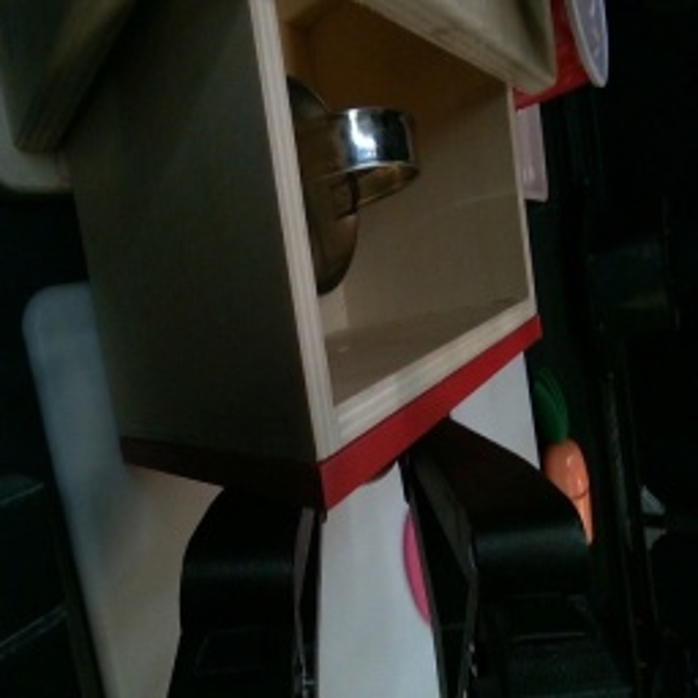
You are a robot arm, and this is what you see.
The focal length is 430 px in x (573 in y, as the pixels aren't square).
depth margin the metal cutter at (366, 143) over the surface at (295, 538): 5 centimetres
deeper of the surface at (156, 582) and the surface at (159, 249): the surface at (156, 582)
the surface at (74, 189) → the metal cutter at (366, 143) length: 8 centimetres
the surface at (140, 312) z distance from camera: 10 centimetres
